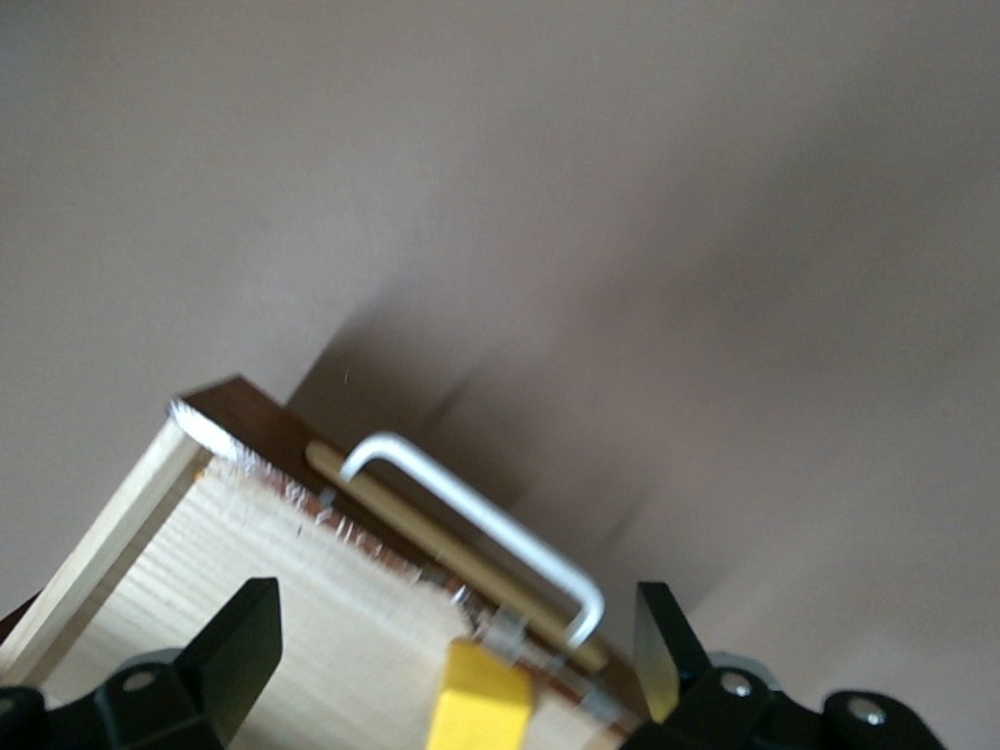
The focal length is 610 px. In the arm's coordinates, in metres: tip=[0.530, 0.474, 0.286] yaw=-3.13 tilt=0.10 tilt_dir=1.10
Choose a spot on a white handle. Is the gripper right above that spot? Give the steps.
White handle: at (386, 446)
Going straight down, the gripper lands at: (502, 379)
Error right in the picture ≈ -0.055 m
Error up in the picture ≈ -0.005 m
Picture right, in the arm's axes = (cos(yaw), sin(yaw)) = (cos(-3.13), sin(-3.13)) = (-1.000, -0.012)
Picture up, in the arm's axes = (-sin(yaw), cos(yaw)) = (0.012, -1.000)
Move = error right × picture right + error up × picture up = -0.055 × (-1.000, -0.012) + (-0.005) × (0.012, -1.000) = (0.055, 0.006) m
Target = tip + move = (0.530, 0.474) + (0.055, 0.006) = (0.585, 0.480) m
Distance to move = √(0.055² + 0.006²) = 0.055 m
Lined up (within 0.02 m)? 0.055 ≥ 0.02, so no
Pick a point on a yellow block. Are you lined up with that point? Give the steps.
Yellow block: at (485, 696)
Going straight down, the gripper lands at: (502, 379)
Error right in the picture ≈ -0.008 m
Error up in the picture ≈ -0.163 m
Picture right, in the arm's axes = (cos(yaw), sin(yaw)) = (cos(-3.13), sin(-3.13)) = (-1.000, -0.012)
Picture up, in the arm's axes = (-sin(yaw), cos(yaw)) = (0.012, -1.000)
Move = error right × picture right + error up × picture up = -0.008 × (-1.000, -0.012) + (-0.163) × (0.012, -1.000) = (0.006, 0.163) m
Target = tip + move = (0.530, 0.474) + (0.006, 0.163) = (0.536, 0.637) m
Distance to move = √(0.006² + 0.163²) = 0.163 m
Lined up (within 0.02 m)? 0.163 ≥ 0.02, so no
